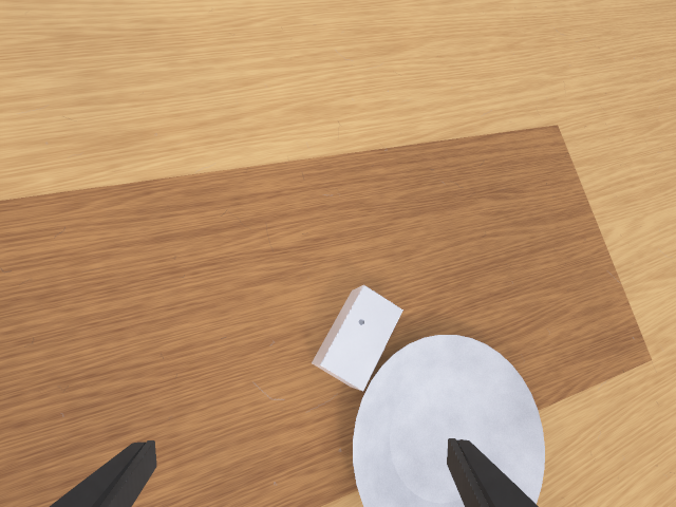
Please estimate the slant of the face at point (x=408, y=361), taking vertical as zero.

59 deg.

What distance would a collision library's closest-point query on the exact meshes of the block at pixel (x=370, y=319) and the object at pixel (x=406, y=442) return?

0.5 cm.

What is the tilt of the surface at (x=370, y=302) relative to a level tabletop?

0 deg.

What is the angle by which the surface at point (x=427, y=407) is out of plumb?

90 deg.

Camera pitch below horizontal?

70 deg.

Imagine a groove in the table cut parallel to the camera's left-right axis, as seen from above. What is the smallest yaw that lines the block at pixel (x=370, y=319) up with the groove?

60 deg.

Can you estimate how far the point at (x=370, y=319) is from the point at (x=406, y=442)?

9.9 cm.

